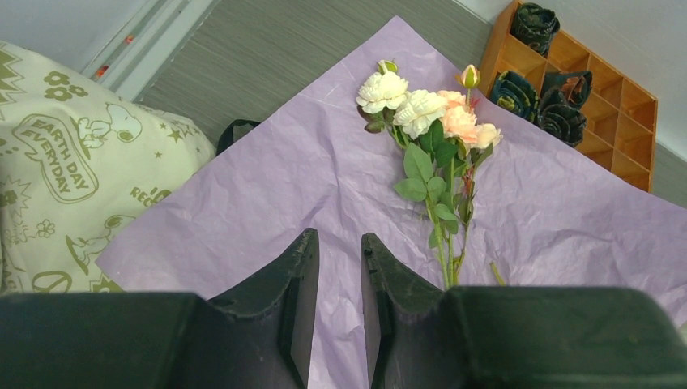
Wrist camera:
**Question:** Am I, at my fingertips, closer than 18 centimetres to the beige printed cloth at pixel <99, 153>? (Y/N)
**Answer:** N

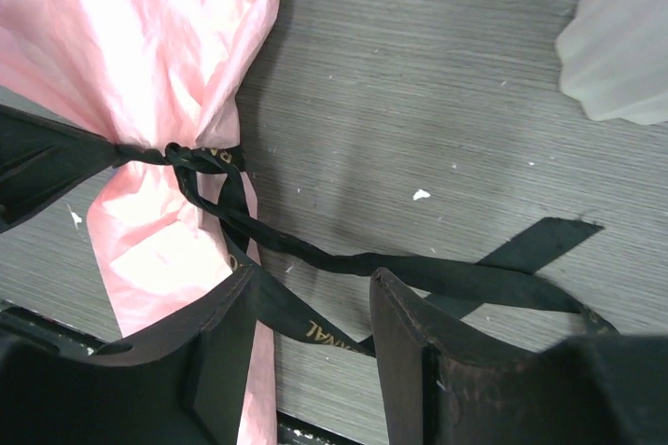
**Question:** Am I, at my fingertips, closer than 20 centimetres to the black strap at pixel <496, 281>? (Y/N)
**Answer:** Y

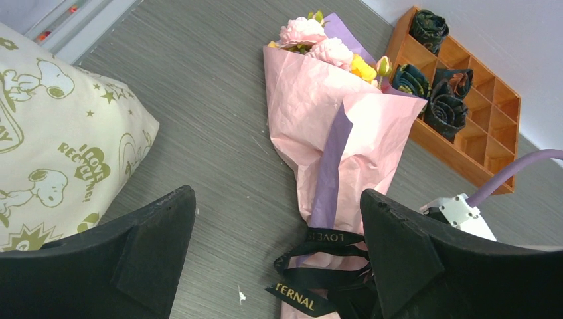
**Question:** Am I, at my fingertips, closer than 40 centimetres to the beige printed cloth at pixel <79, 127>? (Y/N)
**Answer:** Y

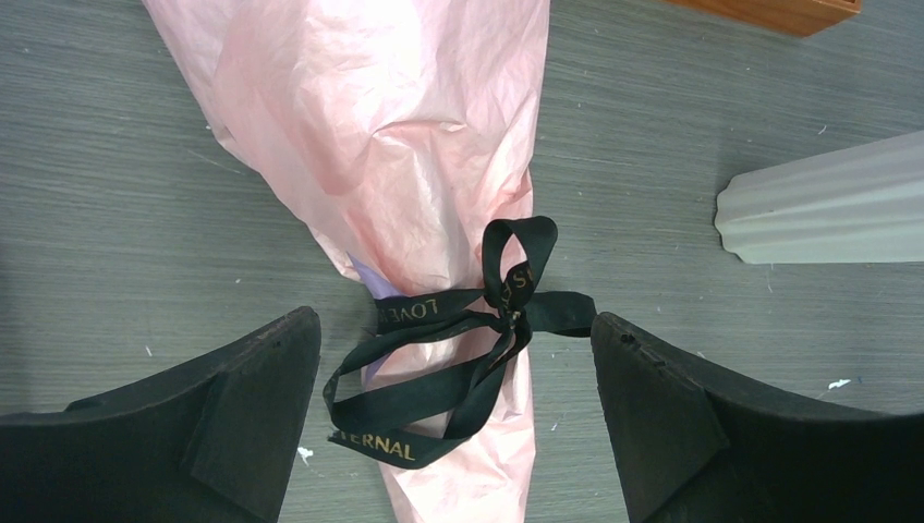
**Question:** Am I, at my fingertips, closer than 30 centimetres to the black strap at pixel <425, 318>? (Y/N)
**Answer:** Y

